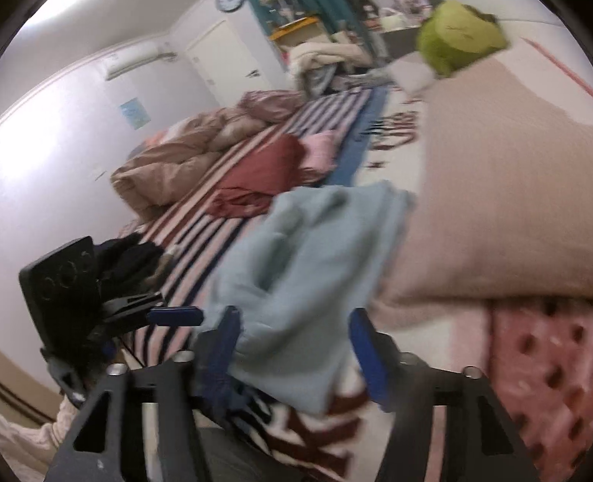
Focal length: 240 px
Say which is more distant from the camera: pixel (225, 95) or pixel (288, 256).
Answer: Pixel (225, 95)
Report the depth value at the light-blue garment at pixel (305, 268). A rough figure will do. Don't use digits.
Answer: Twenty-four centimetres
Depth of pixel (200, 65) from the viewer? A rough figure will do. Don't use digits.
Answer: Two hundred sixty-nine centimetres
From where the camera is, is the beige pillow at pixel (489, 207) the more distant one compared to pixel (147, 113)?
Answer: No
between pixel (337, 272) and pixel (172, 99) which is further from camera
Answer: Pixel (172, 99)
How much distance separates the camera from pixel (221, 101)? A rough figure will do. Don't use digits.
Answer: Three hundred fourteen centimetres
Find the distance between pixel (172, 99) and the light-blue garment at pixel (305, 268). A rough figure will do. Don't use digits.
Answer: Three hundred forty-eight centimetres
